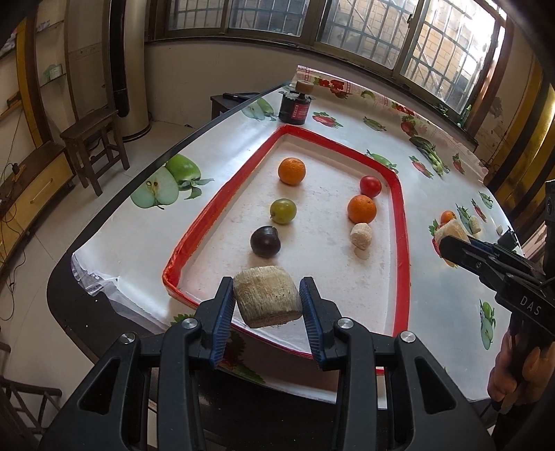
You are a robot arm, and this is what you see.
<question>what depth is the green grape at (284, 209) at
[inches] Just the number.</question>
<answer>8.4</answer>
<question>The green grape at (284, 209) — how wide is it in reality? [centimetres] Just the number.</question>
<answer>2.7</answer>
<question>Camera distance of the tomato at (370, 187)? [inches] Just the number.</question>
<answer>10.6</answer>
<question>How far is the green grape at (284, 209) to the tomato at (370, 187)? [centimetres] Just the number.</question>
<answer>14.4</answer>
